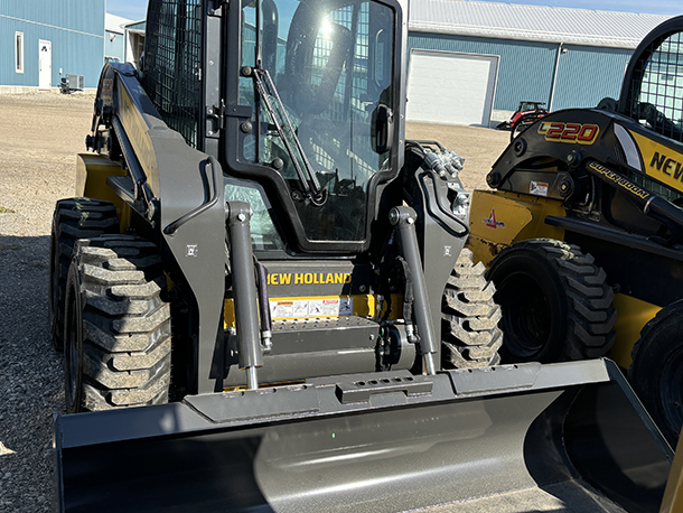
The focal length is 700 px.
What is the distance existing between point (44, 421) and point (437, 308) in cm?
231

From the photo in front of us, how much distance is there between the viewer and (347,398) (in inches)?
113

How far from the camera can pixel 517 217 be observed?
6.07 m

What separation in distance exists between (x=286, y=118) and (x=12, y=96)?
88.0 ft

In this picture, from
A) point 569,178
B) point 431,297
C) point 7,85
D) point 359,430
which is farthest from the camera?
point 7,85

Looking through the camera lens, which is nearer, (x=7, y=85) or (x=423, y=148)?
(x=423, y=148)

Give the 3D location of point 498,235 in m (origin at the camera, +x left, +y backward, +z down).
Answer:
(-1.42, -6.33, -0.19)

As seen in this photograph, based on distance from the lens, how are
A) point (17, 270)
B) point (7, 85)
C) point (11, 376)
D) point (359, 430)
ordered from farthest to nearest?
point (7, 85)
point (17, 270)
point (11, 376)
point (359, 430)

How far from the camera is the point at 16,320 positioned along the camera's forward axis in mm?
5558

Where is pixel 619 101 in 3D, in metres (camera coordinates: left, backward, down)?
(-2.22, -5.56, -1.24)

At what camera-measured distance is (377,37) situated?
154 inches

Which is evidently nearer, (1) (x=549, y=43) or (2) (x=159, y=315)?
(2) (x=159, y=315)

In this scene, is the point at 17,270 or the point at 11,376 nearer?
the point at 11,376

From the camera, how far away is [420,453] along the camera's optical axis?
3290 mm

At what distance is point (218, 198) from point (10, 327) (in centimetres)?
305

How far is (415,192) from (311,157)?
630mm

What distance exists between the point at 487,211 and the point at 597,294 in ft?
5.97

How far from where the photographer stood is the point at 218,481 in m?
2.90

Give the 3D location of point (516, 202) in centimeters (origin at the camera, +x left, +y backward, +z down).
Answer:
(-153, -611, -48)

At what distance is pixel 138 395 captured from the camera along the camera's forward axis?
3131mm

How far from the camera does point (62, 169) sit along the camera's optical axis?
44.0 feet

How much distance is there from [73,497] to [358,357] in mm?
1543

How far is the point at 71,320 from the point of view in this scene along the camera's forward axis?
3.90 metres
